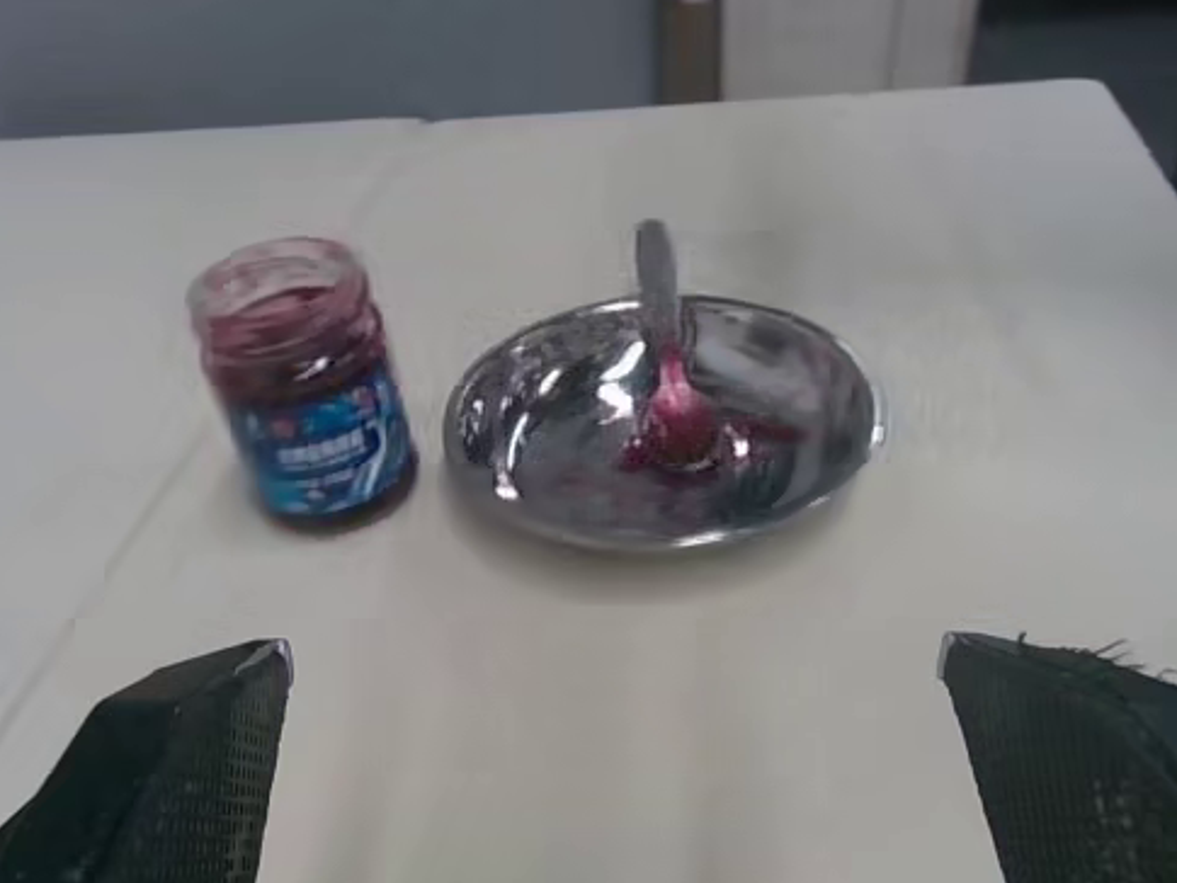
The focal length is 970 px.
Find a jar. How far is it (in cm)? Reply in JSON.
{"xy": [302, 377], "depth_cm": 27.7}
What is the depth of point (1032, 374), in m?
0.342
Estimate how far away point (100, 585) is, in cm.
32.0
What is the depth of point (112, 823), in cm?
6.3
